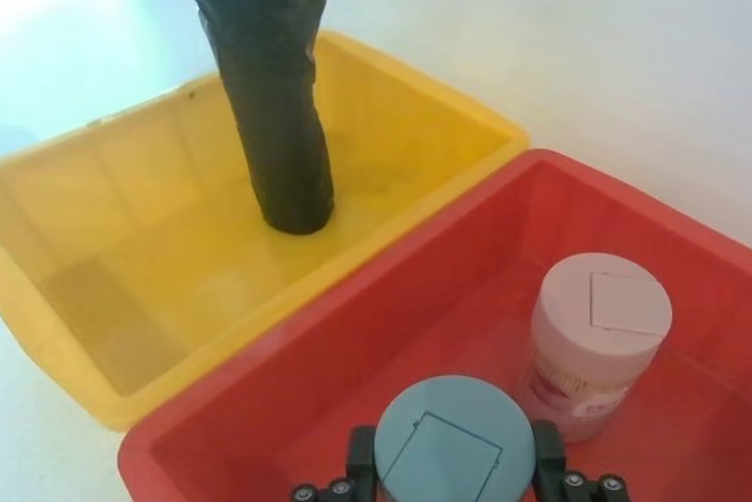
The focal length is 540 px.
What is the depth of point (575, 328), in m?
0.194
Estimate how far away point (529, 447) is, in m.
0.162
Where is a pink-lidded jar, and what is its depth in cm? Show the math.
Pixel: (601, 320)
Opposite edges: (534, 307), (637, 376)
Size in the image = √((637 − 534)² + (376 − 307)²) = 124 px
True size ≈ 4.7 cm
Depth = focal length × true size ÷ size in the image = 540 × 4.7 ÷ 124 = 20.5 cm
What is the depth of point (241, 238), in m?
0.324
